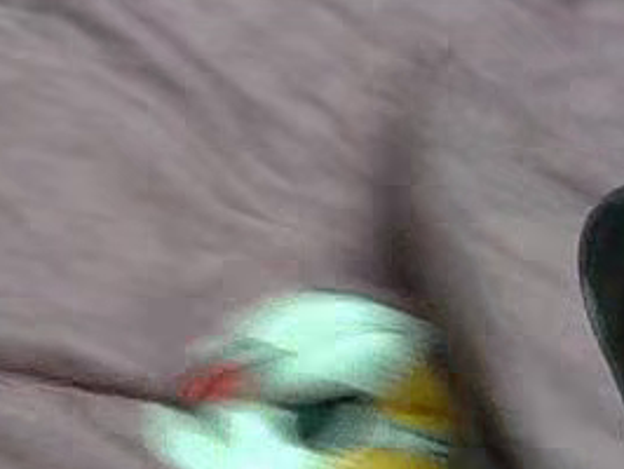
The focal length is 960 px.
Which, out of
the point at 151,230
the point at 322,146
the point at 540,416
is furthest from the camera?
the point at 322,146

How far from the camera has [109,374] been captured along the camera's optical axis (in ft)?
0.747

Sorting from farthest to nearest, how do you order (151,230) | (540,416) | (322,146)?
(322,146) → (151,230) → (540,416)

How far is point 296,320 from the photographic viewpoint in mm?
247

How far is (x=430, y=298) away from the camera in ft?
0.788

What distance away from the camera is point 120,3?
322 millimetres

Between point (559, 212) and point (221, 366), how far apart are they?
0.101m

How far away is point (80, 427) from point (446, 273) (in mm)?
93

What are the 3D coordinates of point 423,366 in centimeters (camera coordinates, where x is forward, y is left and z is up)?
(24.8, -2.8, -3.3)

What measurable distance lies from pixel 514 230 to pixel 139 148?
111 mm

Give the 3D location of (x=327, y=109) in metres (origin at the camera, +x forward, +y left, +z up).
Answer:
(0.326, -0.005, 0.043)

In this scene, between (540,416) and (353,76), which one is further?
(353,76)

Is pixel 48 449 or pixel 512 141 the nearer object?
pixel 48 449

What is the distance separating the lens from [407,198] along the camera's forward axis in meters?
0.270

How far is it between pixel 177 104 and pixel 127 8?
0.153 feet

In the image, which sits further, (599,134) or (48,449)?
(599,134)

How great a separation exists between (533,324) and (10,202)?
0.457 ft

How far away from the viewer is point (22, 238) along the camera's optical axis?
248 millimetres

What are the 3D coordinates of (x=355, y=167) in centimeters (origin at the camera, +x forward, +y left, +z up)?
(31.1, -1.4, 2.2)

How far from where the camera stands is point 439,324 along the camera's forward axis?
23.5 centimetres

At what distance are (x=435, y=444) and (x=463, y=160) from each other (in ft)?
0.266

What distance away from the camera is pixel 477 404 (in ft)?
0.683

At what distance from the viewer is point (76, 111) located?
0.284m
